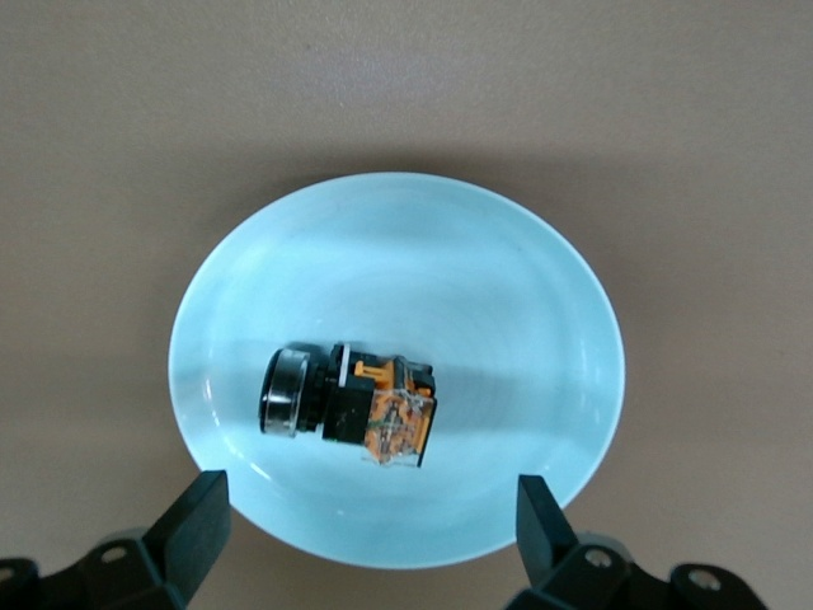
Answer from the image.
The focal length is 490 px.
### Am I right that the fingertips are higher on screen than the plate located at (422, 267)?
Nope.

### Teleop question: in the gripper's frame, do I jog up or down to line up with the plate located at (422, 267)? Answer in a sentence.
The gripper should go up.

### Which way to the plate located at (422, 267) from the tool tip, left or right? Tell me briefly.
My answer: right.

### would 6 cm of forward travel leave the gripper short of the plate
Nope

